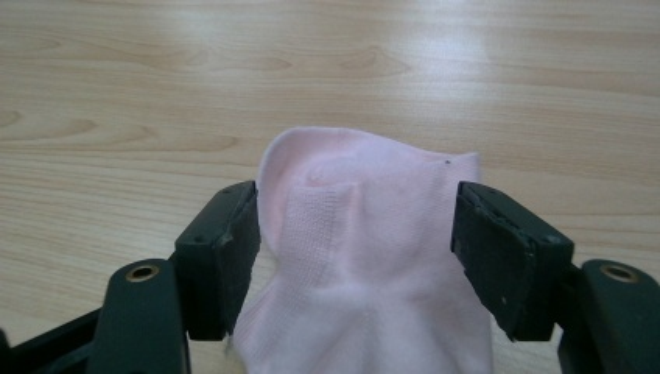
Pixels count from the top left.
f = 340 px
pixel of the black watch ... Not in this picture
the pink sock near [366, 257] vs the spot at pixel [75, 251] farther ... The spot at pixel [75, 251]
